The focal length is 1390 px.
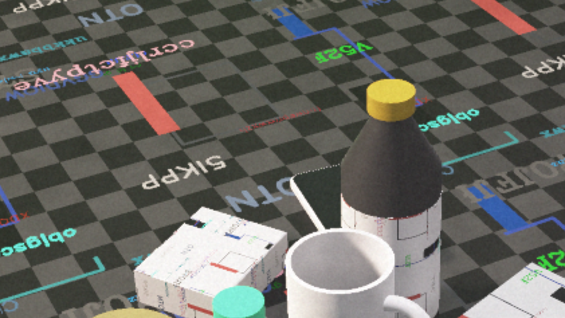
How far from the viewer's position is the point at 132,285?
3.290 feet

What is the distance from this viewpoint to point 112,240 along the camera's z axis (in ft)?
3.447

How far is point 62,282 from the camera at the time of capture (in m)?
1.009

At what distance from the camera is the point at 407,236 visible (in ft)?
2.884

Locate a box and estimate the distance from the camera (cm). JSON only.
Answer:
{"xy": [210, 263], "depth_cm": 97.2}

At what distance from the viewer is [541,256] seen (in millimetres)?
1009

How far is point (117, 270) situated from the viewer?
101.9cm

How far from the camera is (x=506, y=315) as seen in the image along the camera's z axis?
0.922m

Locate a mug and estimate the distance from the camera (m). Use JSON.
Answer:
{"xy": [350, 311], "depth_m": 0.820}

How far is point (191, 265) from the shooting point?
0.972 metres
